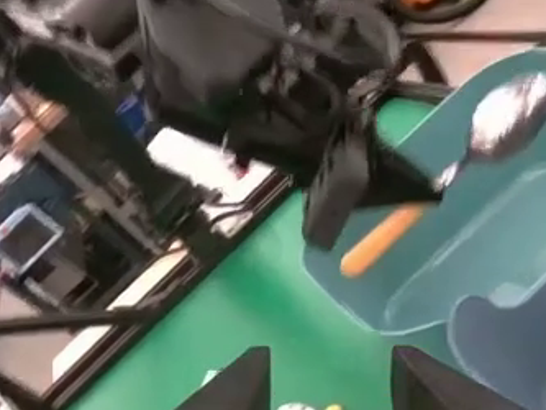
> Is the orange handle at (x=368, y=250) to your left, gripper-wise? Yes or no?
No
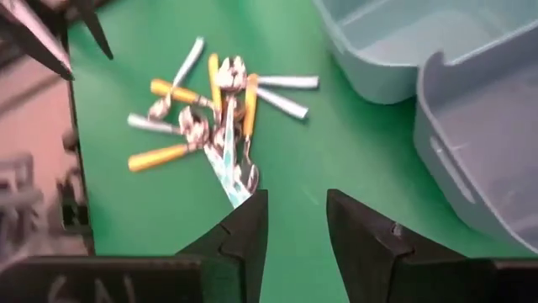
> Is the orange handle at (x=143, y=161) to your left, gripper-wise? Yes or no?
Yes
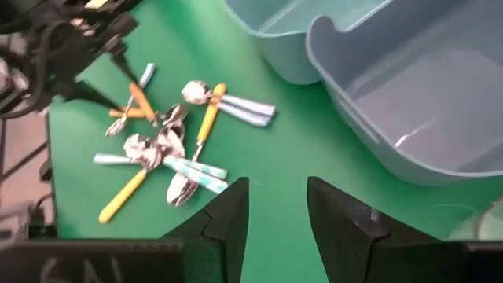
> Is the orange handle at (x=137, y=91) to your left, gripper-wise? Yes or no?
Yes
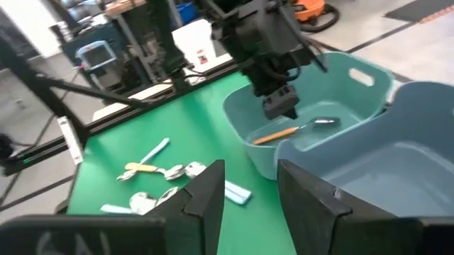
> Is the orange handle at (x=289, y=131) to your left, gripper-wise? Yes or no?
No
